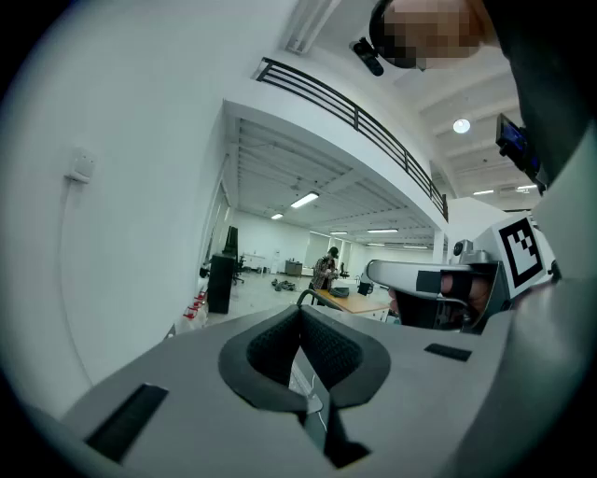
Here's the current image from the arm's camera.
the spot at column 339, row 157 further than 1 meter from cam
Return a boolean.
true

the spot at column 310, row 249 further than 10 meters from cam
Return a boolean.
false

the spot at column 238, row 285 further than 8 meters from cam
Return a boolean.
false

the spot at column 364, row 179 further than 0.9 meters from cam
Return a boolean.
true

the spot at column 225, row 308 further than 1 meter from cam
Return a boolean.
true

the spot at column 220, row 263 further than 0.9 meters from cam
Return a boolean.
true

